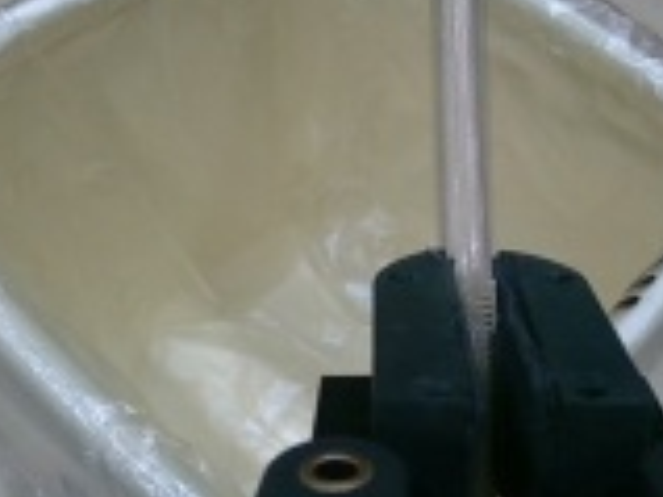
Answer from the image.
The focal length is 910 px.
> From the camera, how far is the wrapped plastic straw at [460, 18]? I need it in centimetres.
12.0
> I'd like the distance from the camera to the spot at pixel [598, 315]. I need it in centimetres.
9.0
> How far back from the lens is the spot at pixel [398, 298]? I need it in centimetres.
9.4
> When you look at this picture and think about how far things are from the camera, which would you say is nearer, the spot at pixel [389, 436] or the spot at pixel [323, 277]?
spot at pixel [389, 436]
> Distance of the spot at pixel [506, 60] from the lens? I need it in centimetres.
25.4
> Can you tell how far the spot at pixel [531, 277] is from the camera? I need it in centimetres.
10.2
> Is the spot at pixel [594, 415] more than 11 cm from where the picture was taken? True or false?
false
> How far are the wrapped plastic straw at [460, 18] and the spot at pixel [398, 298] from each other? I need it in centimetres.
4.5
